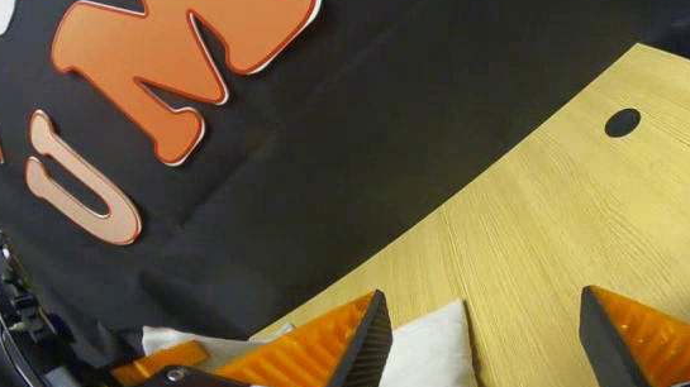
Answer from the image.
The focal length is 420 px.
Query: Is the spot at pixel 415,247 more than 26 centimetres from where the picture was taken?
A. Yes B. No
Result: A. Yes
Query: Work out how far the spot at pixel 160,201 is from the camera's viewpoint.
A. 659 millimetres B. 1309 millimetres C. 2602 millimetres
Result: A. 659 millimetres
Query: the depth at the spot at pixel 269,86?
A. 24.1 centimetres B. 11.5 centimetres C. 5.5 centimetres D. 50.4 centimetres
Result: D. 50.4 centimetres
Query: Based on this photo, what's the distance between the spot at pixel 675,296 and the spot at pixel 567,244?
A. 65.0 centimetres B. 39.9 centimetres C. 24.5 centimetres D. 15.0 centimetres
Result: D. 15.0 centimetres
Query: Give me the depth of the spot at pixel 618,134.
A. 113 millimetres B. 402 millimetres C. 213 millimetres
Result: B. 402 millimetres
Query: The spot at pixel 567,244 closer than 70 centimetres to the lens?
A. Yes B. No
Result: A. Yes
